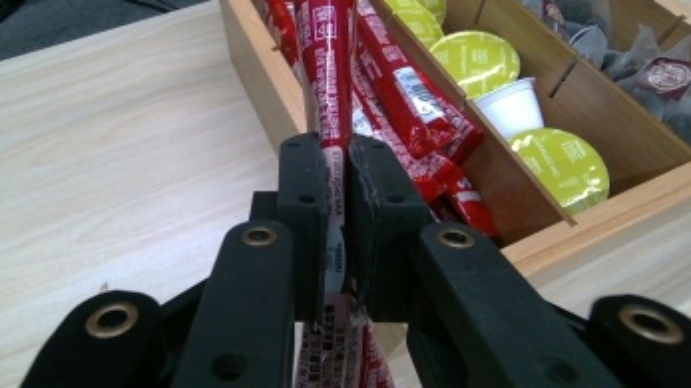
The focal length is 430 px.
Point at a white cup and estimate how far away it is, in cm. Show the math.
Location: (510, 108)
Edge pixels: (503, 86), (519, 132)
Apparent size = √((519 - 503)² + (132 - 86)²) = 49 px
Actual size ≈ 2.5 cm
Depth = focal length × actual size / apparent size = 430 × 2.5 / 49 = 21.9 cm
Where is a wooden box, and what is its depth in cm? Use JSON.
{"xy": [638, 160], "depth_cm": 20.4}
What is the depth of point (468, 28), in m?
0.282
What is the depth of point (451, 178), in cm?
20.0
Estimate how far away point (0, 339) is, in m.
0.223
